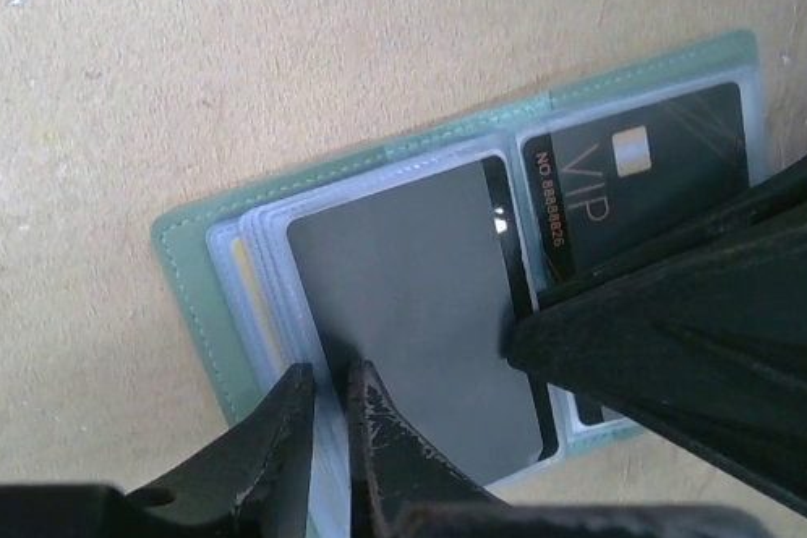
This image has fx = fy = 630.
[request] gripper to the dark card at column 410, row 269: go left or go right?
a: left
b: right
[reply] b
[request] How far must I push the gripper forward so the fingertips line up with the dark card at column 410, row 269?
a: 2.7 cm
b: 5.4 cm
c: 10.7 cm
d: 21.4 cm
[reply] a
